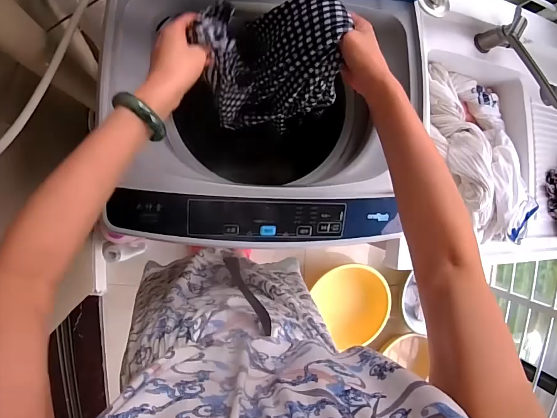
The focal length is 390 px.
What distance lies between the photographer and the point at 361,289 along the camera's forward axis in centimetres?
138.3

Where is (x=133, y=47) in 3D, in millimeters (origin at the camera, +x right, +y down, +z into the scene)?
(-213, -244, 518)

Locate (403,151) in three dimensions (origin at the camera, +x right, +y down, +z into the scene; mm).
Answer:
(140, -63, 415)

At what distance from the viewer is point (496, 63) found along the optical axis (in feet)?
2.601

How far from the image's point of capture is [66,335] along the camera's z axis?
53.38 inches

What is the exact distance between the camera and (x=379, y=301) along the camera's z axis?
141.1cm

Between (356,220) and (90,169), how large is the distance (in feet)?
1.418

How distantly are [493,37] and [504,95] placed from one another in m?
0.249

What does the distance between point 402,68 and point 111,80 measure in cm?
48.4

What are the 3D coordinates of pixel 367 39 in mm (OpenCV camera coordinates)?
(111, -201, 428)

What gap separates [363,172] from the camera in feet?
2.065

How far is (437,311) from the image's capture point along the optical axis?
0.348 m

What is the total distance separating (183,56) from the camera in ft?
1.208

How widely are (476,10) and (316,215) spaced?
2.200 feet

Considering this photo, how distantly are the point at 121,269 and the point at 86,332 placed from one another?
11.92 inches

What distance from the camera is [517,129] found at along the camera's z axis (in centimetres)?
85.8

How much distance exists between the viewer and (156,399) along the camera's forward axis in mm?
270
